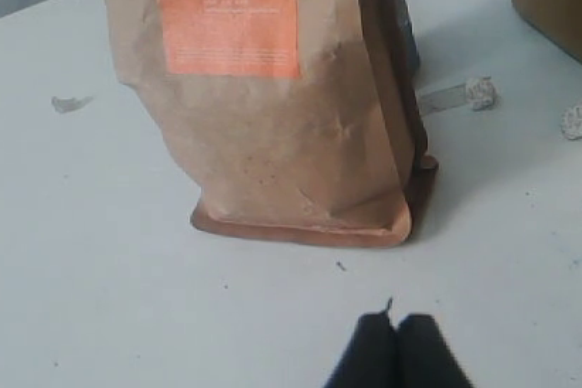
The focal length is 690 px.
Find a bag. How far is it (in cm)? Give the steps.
Position in the image: (258, 46)
Edges: (132, 87), (396, 16)
Size in the image = √((396 − 132)² + (87 − 16)²) = 273 px
True size ≈ 11.4 cm
Distance = focal length × true size / size in the image = 690 × 11.4 / 273 = 28.8 cm
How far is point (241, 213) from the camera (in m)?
0.336
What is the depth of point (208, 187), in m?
0.327
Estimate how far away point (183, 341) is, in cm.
30.8
